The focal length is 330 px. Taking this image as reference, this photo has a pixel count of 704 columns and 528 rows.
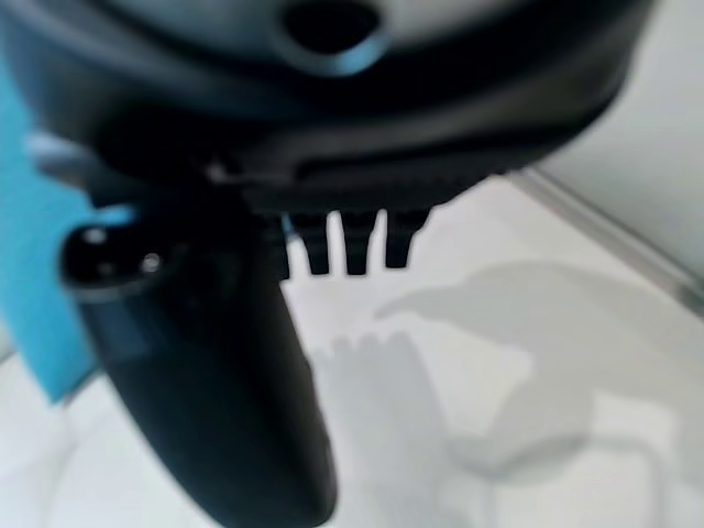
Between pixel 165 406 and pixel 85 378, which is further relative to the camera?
pixel 85 378

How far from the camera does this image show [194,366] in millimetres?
52

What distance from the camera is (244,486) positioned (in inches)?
2.70

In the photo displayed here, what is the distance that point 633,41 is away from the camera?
49 millimetres

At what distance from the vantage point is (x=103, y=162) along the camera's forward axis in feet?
0.17

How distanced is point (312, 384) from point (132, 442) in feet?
1.08

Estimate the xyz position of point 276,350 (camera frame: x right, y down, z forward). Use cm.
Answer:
(-1.4, 1.4, 6.3)

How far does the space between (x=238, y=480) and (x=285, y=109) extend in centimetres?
6.9

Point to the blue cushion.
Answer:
[33, 252]

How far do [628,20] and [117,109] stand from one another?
72 mm

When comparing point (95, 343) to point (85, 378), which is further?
point (85, 378)

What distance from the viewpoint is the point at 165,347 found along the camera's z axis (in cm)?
5.0

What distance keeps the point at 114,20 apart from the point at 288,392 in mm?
63

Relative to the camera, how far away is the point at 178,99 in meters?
0.04

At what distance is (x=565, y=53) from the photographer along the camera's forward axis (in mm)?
46

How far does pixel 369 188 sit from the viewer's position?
0.07 metres

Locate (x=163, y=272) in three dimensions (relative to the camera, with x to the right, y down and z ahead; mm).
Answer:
(-27, -1, 48)
